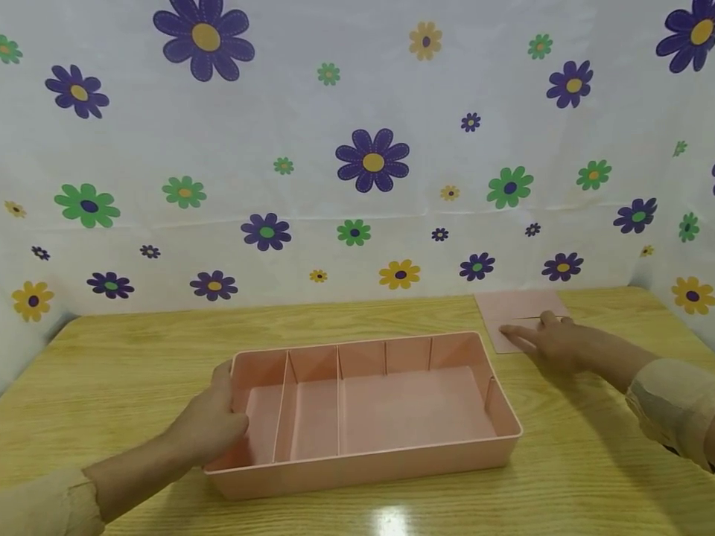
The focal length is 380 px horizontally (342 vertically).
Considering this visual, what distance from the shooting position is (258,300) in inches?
25.70

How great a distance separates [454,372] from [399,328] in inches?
4.77

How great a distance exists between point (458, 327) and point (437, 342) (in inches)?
4.84

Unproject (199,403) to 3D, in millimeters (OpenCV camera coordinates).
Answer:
(-156, 151, 400)

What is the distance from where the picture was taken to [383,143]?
495mm

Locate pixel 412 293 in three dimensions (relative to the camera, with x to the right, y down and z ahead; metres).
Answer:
(0.096, 0.048, 0.652)

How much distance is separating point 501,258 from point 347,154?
0.316m

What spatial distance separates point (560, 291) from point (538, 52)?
16.26 inches

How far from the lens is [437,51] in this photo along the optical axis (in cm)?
43.8

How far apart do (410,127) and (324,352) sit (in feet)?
1.111

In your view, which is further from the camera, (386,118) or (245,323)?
(245,323)

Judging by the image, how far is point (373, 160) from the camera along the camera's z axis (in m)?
0.508

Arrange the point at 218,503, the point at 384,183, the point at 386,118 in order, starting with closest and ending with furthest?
the point at 218,503 < the point at 386,118 < the point at 384,183

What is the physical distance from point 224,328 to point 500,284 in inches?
18.42

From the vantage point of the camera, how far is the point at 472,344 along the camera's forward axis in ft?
1.638

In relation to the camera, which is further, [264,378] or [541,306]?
[541,306]

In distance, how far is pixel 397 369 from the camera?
523mm

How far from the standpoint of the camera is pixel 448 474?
0.413 meters

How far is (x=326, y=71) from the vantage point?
447 mm

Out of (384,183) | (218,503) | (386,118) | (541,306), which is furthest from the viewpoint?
(541,306)

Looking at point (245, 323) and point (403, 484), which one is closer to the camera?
point (403, 484)

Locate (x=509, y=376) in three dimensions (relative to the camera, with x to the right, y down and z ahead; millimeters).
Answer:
(212, 168, 510)

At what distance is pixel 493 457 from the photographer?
414 millimetres
